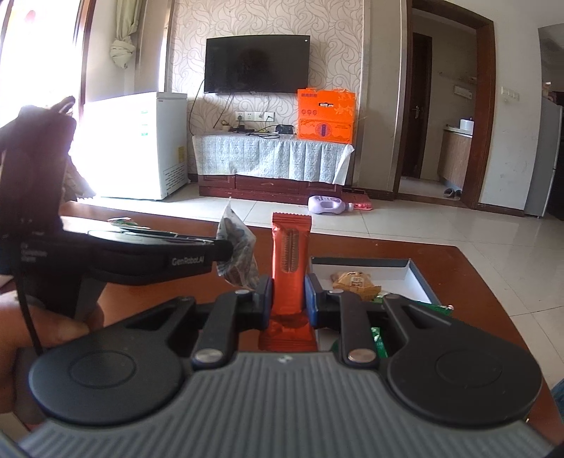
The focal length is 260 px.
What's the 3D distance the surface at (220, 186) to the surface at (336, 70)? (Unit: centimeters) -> 143.7cm.
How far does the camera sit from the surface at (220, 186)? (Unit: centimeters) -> 211.7cm.
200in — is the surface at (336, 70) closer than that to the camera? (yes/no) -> Yes.
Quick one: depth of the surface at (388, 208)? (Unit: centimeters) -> 211.5cm.
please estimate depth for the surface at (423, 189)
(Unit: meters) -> 2.865m.
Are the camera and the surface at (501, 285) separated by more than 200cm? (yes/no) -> No.
